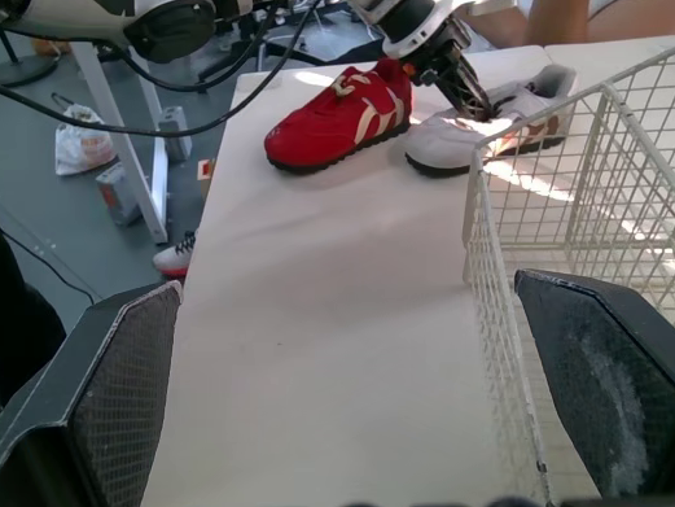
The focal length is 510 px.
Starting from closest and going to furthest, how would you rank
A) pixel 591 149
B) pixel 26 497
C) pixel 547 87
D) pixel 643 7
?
pixel 26 497 < pixel 591 149 < pixel 547 87 < pixel 643 7

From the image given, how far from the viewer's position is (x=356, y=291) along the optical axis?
0.369 meters

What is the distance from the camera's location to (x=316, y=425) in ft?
0.953

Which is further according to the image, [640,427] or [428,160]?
[428,160]

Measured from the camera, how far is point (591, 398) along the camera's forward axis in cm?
7.6

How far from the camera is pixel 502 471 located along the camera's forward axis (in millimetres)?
264

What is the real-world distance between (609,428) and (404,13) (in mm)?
409

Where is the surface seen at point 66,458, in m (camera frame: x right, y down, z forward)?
(-0.033, 0.025, 0.058)

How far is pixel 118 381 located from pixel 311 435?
0.772 feet

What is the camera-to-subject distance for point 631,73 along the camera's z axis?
25.9 cm

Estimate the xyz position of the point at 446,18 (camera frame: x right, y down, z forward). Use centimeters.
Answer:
(8.8, -19.2, 41.9)

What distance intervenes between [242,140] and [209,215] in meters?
0.130

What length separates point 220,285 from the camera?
0.384 m

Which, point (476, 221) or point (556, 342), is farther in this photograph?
point (476, 221)

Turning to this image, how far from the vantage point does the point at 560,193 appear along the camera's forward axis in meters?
0.437

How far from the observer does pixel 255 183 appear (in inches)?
19.09

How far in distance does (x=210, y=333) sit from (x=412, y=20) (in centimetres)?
29.8

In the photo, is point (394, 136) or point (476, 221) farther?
point (394, 136)

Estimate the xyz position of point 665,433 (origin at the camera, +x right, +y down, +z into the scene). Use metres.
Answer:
(0.040, 0.022, 0.062)

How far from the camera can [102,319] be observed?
7.2 cm

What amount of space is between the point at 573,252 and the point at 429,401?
16.2 centimetres

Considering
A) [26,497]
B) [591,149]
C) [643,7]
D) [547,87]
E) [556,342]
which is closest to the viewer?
[26,497]

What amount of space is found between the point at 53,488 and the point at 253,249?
35.9cm
